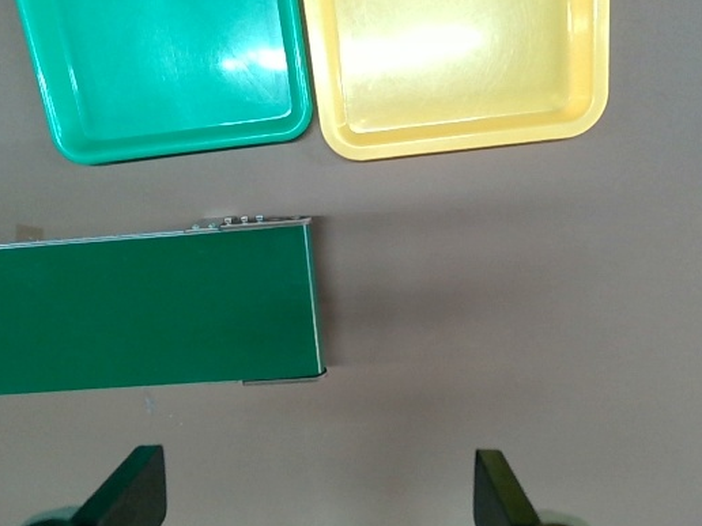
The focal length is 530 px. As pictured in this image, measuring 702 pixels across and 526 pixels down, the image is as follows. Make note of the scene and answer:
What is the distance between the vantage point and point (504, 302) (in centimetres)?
56.0

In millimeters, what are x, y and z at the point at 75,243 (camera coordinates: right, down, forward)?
(-254, -18, 488)

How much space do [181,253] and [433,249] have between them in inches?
9.82

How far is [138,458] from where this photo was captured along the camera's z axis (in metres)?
0.139

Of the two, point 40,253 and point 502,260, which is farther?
point 502,260

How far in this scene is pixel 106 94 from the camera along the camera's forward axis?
20.52 inches

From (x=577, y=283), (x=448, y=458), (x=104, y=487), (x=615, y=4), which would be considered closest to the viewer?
(x=104, y=487)

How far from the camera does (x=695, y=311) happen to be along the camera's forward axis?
1.818 feet

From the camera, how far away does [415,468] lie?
61.9 cm

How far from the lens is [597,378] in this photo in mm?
579

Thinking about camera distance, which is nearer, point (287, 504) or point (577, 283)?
point (577, 283)

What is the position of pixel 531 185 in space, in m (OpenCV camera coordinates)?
(0.182, -0.078, 0.527)

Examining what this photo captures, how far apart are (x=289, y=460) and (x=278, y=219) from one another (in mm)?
293

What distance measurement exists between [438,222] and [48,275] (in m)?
0.381

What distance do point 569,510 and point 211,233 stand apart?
533mm

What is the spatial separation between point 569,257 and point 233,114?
37.2 centimetres

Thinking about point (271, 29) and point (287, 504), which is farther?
point (287, 504)

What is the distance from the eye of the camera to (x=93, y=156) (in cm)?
51.5

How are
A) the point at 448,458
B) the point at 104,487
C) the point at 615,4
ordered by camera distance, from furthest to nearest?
1. the point at 448,458
2. the point at 615,4
3. the point at 104,487

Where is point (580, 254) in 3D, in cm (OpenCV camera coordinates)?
(23.9, -0.8, 54.4)

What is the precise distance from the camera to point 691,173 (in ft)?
1.697

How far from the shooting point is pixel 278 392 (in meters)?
0.599

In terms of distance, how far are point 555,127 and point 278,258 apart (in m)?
0.287
